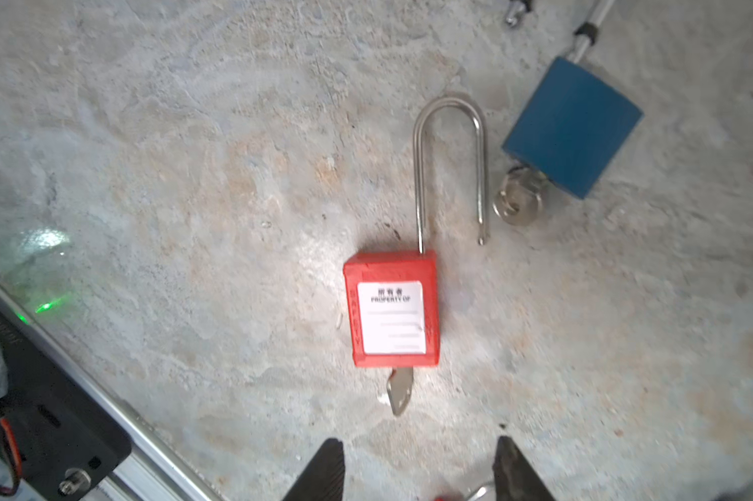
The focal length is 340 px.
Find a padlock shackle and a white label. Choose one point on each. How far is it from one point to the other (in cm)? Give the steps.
Padlock shackle: at (462, 102), depth ≈ 13.3 cm
White label: at (391, 301), depth ≈ 14.3 cm
Offset across the image ≈ 7.9 cm
Depth offset = 14.3 - 13.3 = 1.0 cm
Distance = √(offset across the image² + depth offset²) = √(7.9² + 1.0²) = 8.0 cm
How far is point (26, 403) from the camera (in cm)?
19.1
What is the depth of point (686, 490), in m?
0.173
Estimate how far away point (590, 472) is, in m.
0.177
